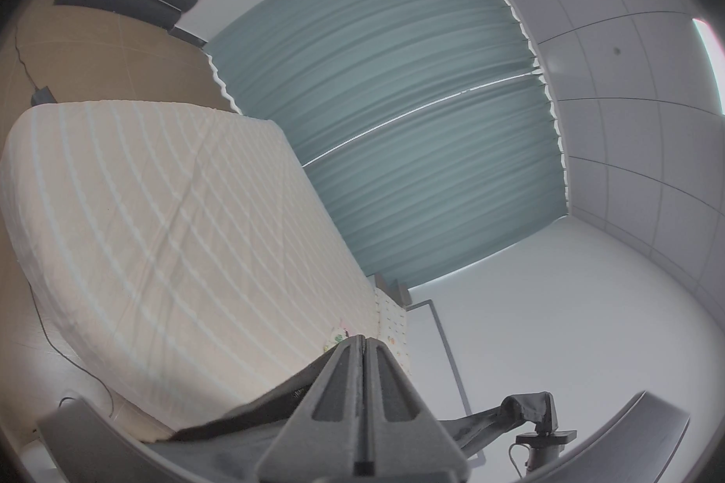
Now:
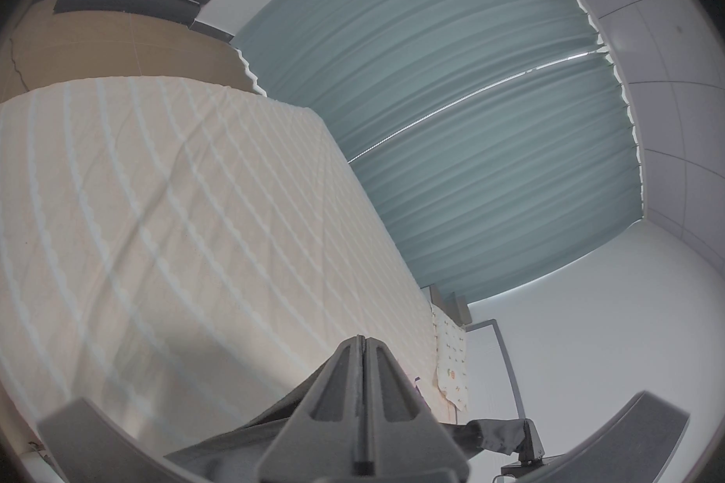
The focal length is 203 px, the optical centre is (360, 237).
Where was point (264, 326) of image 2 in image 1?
[248, 271]
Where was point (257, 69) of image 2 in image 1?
[226, 76]
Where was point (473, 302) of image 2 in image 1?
[413, 287]
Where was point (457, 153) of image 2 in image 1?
[394, 161]
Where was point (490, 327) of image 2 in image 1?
[427, 306]
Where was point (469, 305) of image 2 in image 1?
[409, 290]
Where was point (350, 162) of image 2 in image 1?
[303, 167]
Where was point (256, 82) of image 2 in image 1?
[224, 89]
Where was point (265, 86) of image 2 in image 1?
[233, 93]
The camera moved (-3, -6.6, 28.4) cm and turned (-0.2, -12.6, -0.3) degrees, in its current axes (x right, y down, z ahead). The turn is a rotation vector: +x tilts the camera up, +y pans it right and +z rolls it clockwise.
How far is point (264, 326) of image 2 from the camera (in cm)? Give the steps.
In image 1: (248, 271)
Lens distortion: too large to triangulate
Depth by eye ~ 34.0 cm
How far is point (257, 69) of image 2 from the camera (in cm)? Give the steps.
In image 1: (226, 76)
Lens distortion: too large to triangulate
Depth by eye ~ 132.7 cm
